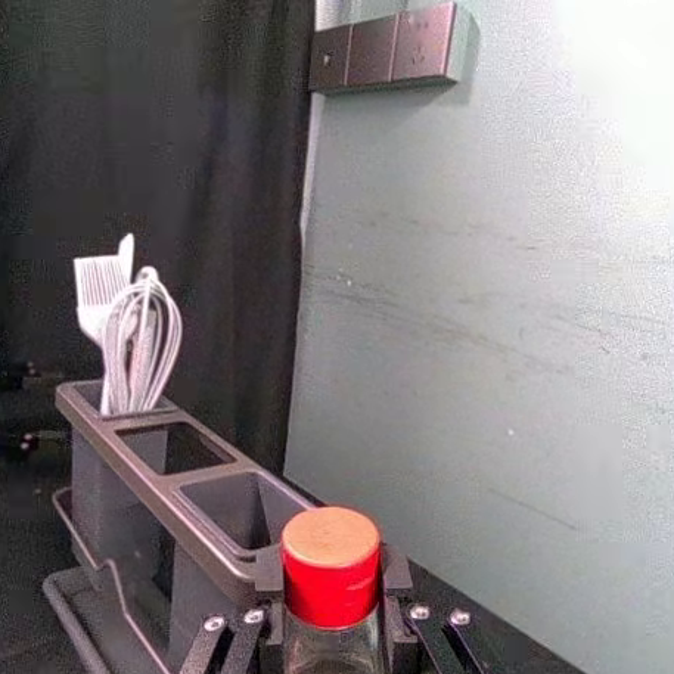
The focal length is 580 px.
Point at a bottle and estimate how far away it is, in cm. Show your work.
Position in the image: (332, 567)
Endpoints: (287, 601), (378, 595)
Apparent size = sqrt((378 - 287)**2 + (601 - 595)**2) = 91 px
Real size ~ 2.3 cm
Distance = focal length * real size / apparent size = 580 * 2.3 / 91 = 14.7 cm
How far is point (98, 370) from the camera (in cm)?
91.5
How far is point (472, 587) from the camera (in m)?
0.816
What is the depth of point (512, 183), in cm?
72.0
